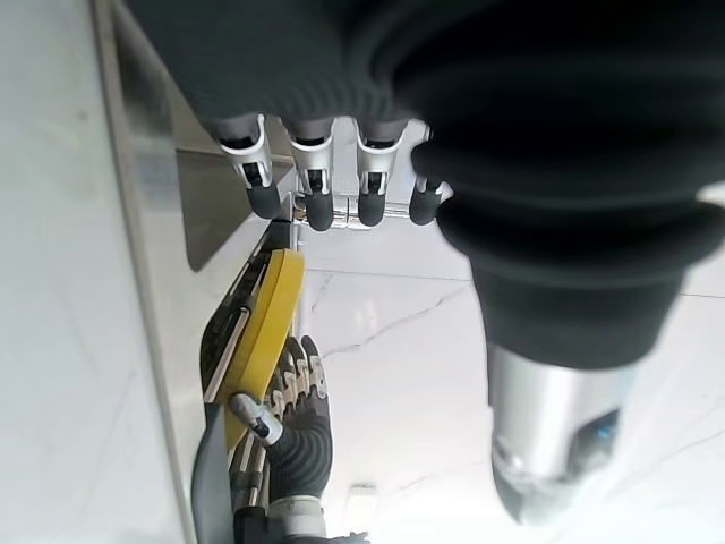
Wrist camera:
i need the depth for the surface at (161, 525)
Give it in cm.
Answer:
10.9 centimetres
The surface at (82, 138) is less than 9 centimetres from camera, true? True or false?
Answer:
True
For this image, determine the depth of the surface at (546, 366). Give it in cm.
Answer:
6.8 centimetres
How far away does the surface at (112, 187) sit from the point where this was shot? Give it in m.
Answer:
0.074 metres
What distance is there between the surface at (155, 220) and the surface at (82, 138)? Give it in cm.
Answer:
2.6 centimetres
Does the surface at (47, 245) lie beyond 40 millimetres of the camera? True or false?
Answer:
True
